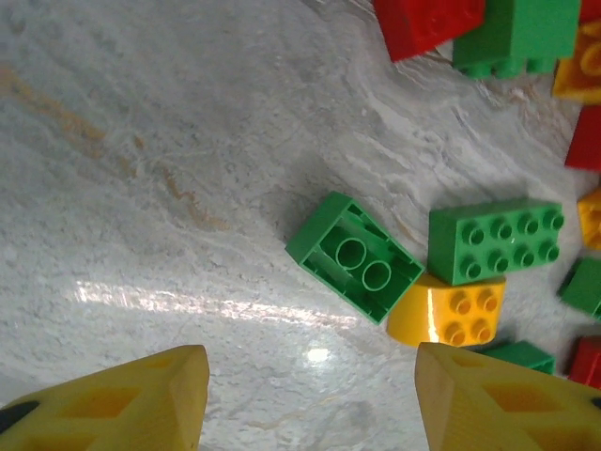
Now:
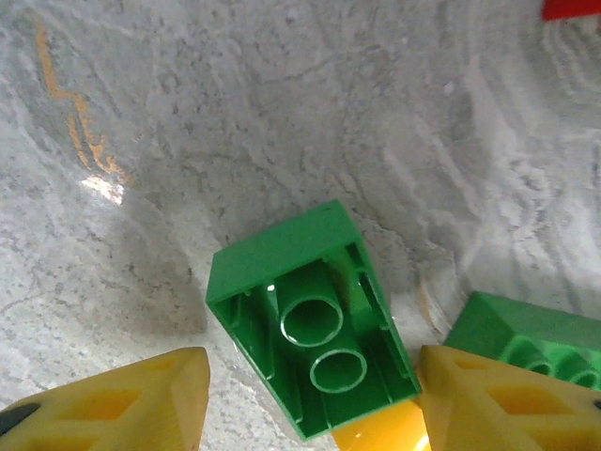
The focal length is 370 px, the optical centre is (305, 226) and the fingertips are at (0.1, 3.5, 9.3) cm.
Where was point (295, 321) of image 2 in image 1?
[343, 257]
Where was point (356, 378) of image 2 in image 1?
[387, 275]
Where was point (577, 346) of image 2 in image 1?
[496, 214]
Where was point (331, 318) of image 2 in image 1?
[359, 248]
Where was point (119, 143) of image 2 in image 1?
[215, 208]
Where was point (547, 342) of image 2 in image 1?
[478, 218]
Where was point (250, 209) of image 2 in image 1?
[291, 216]
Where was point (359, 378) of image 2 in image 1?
[388, 275]
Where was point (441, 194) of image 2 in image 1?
[385, 165]
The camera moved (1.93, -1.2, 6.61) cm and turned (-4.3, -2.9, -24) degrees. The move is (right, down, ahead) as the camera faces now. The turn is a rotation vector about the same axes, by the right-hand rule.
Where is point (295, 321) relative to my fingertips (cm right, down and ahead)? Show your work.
Match in image 1: (343, 257)
Lens distortion: small
Corrected for the turn = (343, 257) rotated by (4.3, 2.9, 24) degrees = (351, 247)
Disparity in y = 247 - 321 = -74 px
Pixels from centre = 247 - 226 = 21 px
Depth = (focal length × move down - pixels from centre × move ahead) / disparity = (370 × (-1.2) - 21 × 6.61) / (-74) = (-444 - 138.81) / (-74) = -582.81 / (-74) = 7.9 cm
Right of the camera = (x - centre x) × depth / focal length = (295 - 305) × 7.9 / 370 = -0.2 cm
Down from the camera = (y - centre y) × depth / focal length = (321 - 226) × 7.9 / 370 = 2.0 cm
Offset = (right, down, depth) - fingertips = (-0.2, 2.0, 7.9) - (0.1, 3.5, 9.3) = (-0.3, -1.5, -1.4) cm
Between the fingers? no
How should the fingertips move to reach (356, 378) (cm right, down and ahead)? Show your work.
Match in image 1: (387, 275)
Lens distortion: small
Corrected for the turn = (387, 275) rotated by (4.3, 2.9, 24) degrees = (384, 281)
Disparity in y = 281 - 378 = -97 px
Pixels from centre = 281 - 226 = 55 px
Depth = (focal length × move down - pixels from centre × move ahead) / disparity = (370 × (-1.2) - 55 × 6.61) / (-97) = (-444 - 363.55) / (-97) = -807.55 / (-97) = 8.3 cm
Right of the camera = (x - centre x) × depth / focal length = (356 - 305) × 8.3 / 370 = 1.1 cm
Down from the camera = (y - centre y) × depth / focal length = (378 - 226) × 8.3 / 370 = 3.4 cm
Offset = (right, down, depth) - fingertips = (1.1, 3.4, 8.3) - (0.1, 3.5, 9.3) = (1.0, -0.1, -1.0) cm
Between the fingers? yes
